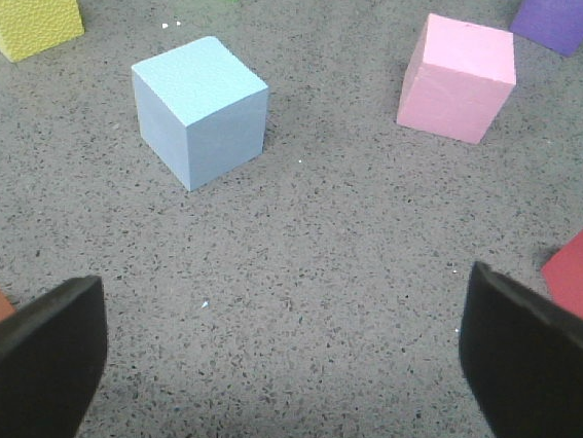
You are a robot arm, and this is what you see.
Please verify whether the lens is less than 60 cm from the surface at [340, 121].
yes
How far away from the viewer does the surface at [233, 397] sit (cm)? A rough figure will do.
26 cm
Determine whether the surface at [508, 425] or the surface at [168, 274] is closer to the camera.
the surface at [508, 425]
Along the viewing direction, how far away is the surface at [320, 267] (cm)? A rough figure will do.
30 cm
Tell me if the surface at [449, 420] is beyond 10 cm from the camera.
yes
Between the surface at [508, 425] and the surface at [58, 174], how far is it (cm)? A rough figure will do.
30 cm
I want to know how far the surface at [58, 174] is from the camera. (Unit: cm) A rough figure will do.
32 cm
